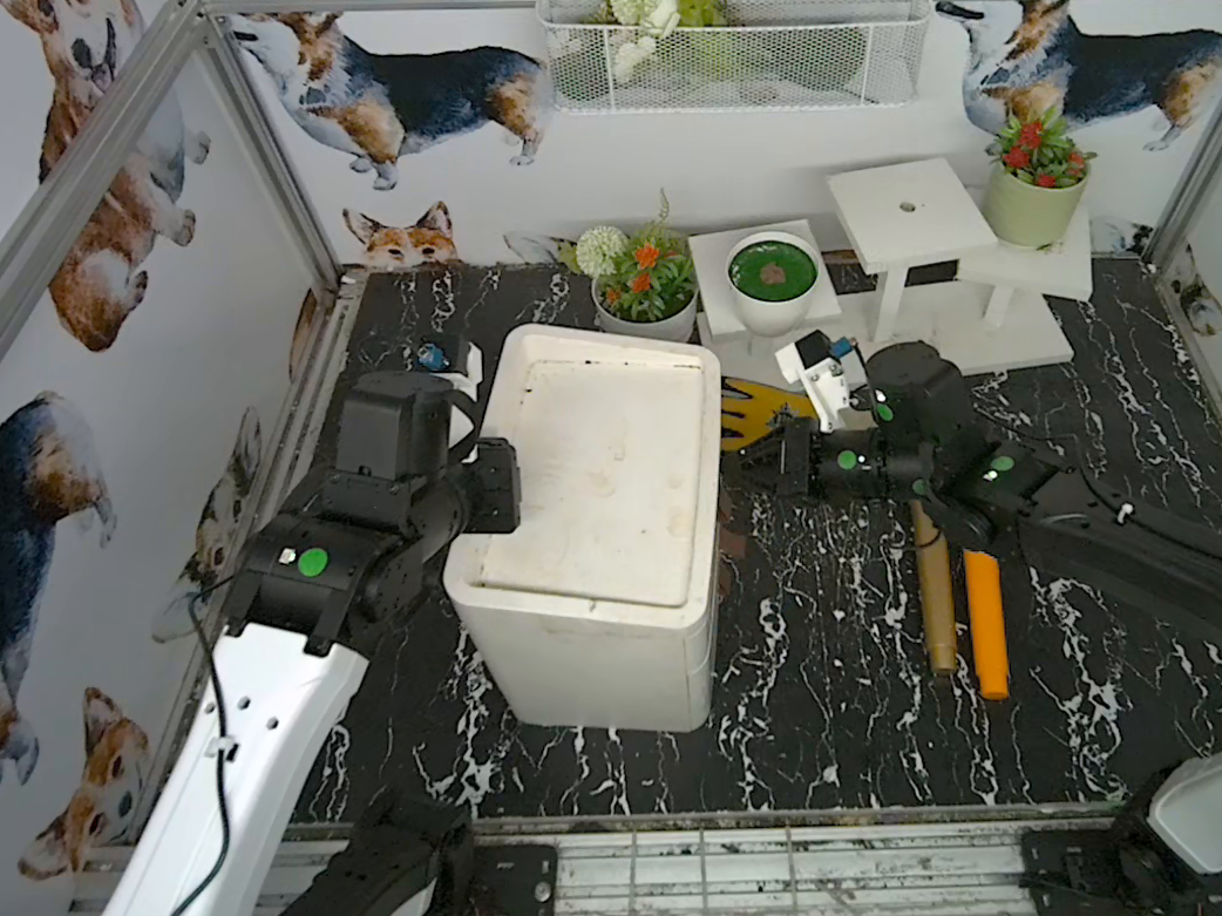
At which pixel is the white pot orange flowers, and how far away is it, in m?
(645, 280), 0.977 m
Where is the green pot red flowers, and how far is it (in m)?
(1037, 176), 0.972 m
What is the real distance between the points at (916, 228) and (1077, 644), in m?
0.464
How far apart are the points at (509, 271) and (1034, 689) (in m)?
0.850
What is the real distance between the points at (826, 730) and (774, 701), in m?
0.056
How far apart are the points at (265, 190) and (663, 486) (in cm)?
71.3
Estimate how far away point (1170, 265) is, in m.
1.256
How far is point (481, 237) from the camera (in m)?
1.251
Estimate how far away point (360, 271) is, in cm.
126.5
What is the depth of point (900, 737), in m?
0.839
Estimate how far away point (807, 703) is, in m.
0.861
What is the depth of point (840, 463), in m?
0.703
